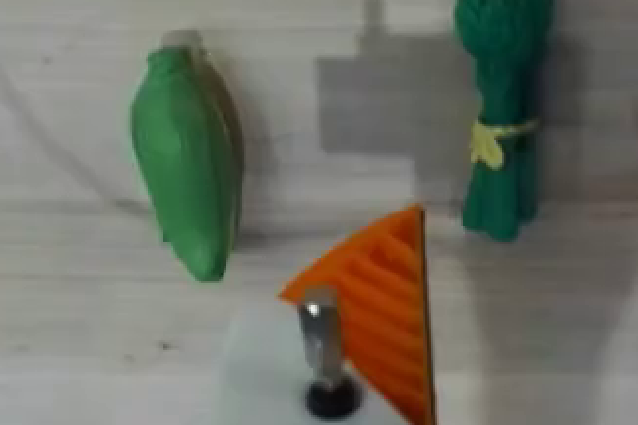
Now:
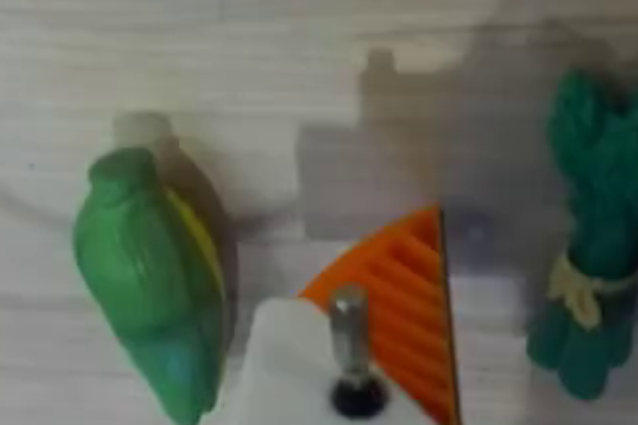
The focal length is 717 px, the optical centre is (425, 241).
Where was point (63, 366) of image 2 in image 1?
[100, 276]
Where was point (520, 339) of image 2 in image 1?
[459, 216]
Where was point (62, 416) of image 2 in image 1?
[92, 330]
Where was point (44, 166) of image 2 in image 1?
[108, 81]
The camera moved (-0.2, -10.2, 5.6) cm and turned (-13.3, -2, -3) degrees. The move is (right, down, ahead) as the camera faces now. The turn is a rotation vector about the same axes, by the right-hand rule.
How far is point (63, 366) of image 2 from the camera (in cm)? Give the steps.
In image 1: (100, 276)
Lens distortion: small
With the camera's turn undone = (100, 276) rotated by (13.3, 2, 3) degrees = (127, 92)
Disparity in y = 92 − 366 = -274 px
Pixels from centre = 92 − 241 = -149 px
Depth = (focal length × move down − pixels from centre × move ahead) / disparity = (717 × (-10.2) − (-149) × 5.6) / (-274) = (-7313.4 − (-834.4)) / (-274) = -6479 / (-274) = 23.6 cm
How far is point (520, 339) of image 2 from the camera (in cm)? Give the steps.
In image 1: (459, 216)
Lens distortion: small
With the camera's turn undone = (459, 216) rotated by (13.3, 2, 3) degrees = (492, 47)
Disparity in y = 47 − 339 = -292 px
Pixels from centre = 47 − 241 = -194 px
Depth = (focal length × move down − pixels from centre × move ahead) / disparity = (717 × (-10.2) − (-194) × 5.6) / (-292) = (-7313.4 − (-1086.4)) / (-292) = -6227 / (-292) = 21.3 cm
